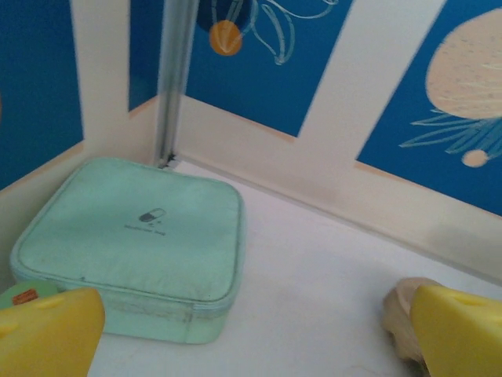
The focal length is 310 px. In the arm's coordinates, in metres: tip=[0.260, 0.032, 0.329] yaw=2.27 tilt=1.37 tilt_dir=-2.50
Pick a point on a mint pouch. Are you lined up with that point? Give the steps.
Mint pouch: pixel (134, 236)
Spot straight below the gripper: below the image
Error right in the image ≈ -0.089 m
Error up in the image ≈ 0.211 m
Image right, in the arm's axes = (cos(yaw), sin(yaw)) = (cos(2.27), sin(2.27)) = (-0.644, 0.765)
Image up, in the arm's axes = (-sin(yaw), cos(yaw)) = (-0.765, -0.644)
Move = error right * image right + error up * image up = -0.089 * (-0.644, 0.765) + 0.211 * (-0.765, -0.644) = (-0.104, -0.204) m
Goal = tip + move = (0.260, 0.032) + (-0.104, -0.204) = (0.156, -0.172) m
Length of the move = sqrt((-0.104)^2 + (-0.204)^2) = 0.229 m
Lined up (within 0.02 m)? 0.229 >= 0.02, so no
